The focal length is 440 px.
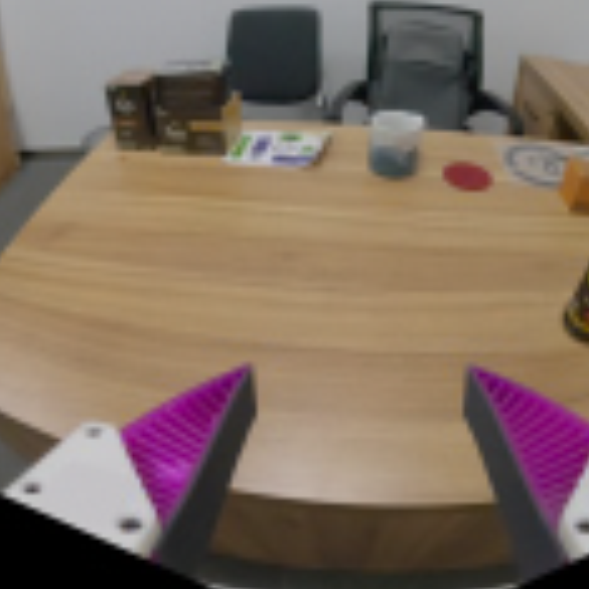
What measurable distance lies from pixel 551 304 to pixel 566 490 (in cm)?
51.1

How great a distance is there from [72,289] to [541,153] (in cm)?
89.5

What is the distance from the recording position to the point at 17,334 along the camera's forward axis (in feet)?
1.704

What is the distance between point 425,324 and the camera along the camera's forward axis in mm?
511

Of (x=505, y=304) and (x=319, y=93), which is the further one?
(x=319, y=93)

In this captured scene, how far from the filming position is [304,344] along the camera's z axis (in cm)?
50.4

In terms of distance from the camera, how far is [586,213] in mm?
631

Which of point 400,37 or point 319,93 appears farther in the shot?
point 319,93

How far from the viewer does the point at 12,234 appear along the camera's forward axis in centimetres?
194.7

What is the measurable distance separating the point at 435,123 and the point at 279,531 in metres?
1.282

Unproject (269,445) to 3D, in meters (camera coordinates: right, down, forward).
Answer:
(-0.029, 0.151, 0.421)

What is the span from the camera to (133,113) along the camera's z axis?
2.570 feet

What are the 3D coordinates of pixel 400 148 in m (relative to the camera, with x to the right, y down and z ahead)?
(0.172, -0.238, 0.680)

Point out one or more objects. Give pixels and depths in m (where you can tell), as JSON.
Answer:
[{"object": "long wooden table", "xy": [279, 279], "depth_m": 0.578}, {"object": "clear cup", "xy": [395, 148]}, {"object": "dark box", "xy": [158, 113], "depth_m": 0.762}]

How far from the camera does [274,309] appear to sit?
543mm

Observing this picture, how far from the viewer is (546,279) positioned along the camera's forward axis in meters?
0.540

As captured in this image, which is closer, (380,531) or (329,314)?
(329,314)

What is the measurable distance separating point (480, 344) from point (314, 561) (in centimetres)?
61.8
